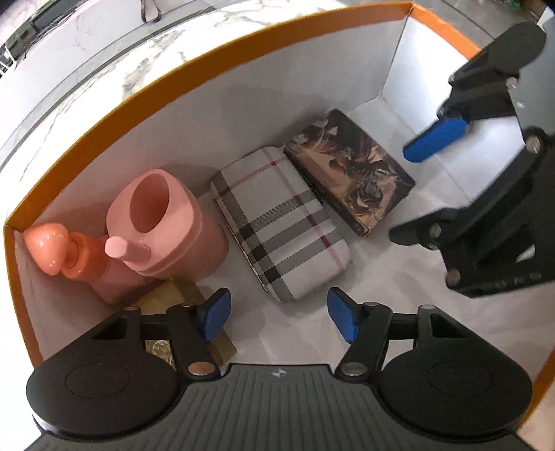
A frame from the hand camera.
[request] Hey, which is nearer the camera, the orange box at (114, 114) or the plaid case at (279, 221)? Reply in plain English.
[reply] In this photo, of the orange box at (114, 114) and the plaid case at (279, 221), the one closer to the camera is the orange box.
[request] Can you tell if the spot at pixel (469, 63) is more than 0.05 metres away from the camera?
[reply] Yes.
[request] quick check: the spot at pixel (280, 202) or the spot at pixel (216, 311) closer to cam? Reply in plain English.
[reply] Weighing the spot at pixel (280, 202) against the spot at pixel (216, 311) for camera distance, the nearer is the spot at pixel (216, 311).
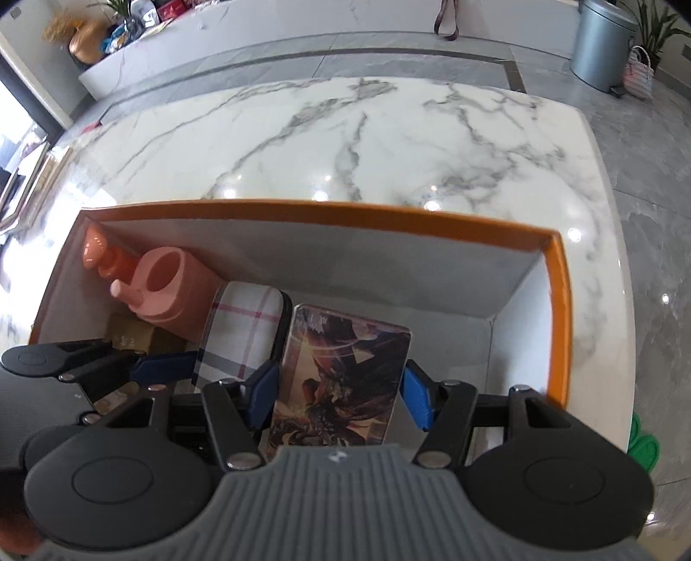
[request] Hey, which is nearer the camera, the spot at pixel (462, 73) or the printed box at (341, 380)? Reply in plain English.
[reply] In this photo, of the spot at pixel (462, 73) and the printed box at (341, 380), the one closer to the camera is the printed box at (341, 380).
[request] Can you tell if the spot at pixel (182, 173) is more than 0.7 metres away from the camera?
[reply] No.
[request] quick check: the spot at pixel (441, 444) or the spot at pixel (482, 195) closer to cam? Reply in plain English.
[reply] Weighing the spot at pixel (441, 444) against the spot at pixel (482, 195) for camera distance, the nearer is the spot at pixel (441, 444).
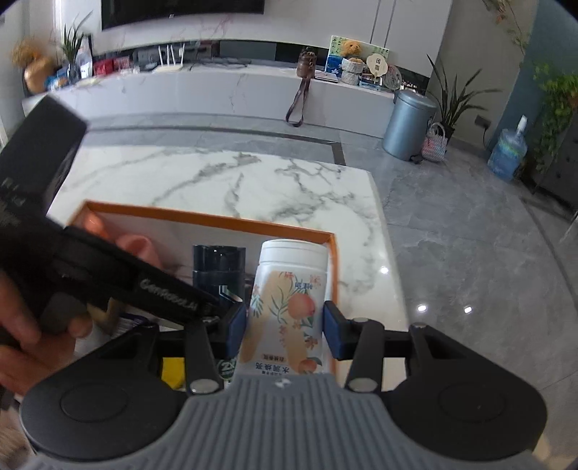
[request] Hey, which is nearer the camera, the spot at pixel (168, 165) or the white canister at (289, 307)? Reply in plain English.
[reply] In this photo, of the spot at pixel (168, 165) and the white canister at (289, 307), the one closer to the camera is the white canister at (289, 307).
[request] Can you tell if the marble table at (224, 181) is more than 1 metre away from the camera?
[reply] No.
